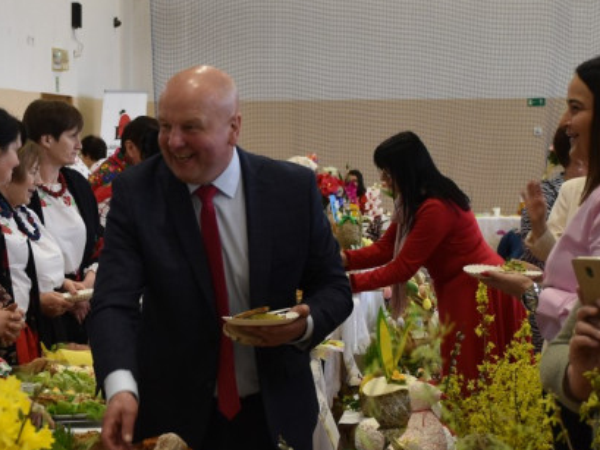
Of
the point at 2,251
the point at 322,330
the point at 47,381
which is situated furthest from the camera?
the point at 2,251

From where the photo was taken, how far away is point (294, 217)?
3354 millimetres

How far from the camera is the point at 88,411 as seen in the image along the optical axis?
3572mm

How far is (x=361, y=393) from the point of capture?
544 centimetres

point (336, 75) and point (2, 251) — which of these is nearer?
point (336, 75)

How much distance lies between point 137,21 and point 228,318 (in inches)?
509

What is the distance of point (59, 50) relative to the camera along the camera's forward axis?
42.1 feet

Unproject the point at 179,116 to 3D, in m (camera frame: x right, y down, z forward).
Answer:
(-0.28, -0.26, 3.24)

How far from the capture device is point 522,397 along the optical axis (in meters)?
2.87

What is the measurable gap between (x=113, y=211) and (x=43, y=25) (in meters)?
9.35

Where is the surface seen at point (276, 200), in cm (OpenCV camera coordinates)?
(-6, -6, 334)

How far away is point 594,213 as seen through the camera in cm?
313

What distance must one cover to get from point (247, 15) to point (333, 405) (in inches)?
128

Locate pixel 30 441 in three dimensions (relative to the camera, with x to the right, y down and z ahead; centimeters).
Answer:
(-40, 33, 202)

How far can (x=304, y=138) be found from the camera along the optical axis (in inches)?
244

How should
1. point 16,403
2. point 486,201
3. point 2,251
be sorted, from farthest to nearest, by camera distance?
point 486,201 > point 2,251 > point 16,403

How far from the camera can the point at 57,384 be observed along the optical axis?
12.7 feet

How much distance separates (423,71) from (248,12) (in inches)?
23.2

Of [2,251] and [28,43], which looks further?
[28,43]

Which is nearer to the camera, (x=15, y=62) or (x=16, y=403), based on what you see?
(x=16, y=403)

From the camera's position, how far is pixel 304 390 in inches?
131

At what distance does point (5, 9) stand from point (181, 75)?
8406 millimetres

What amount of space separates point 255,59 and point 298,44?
0.12m
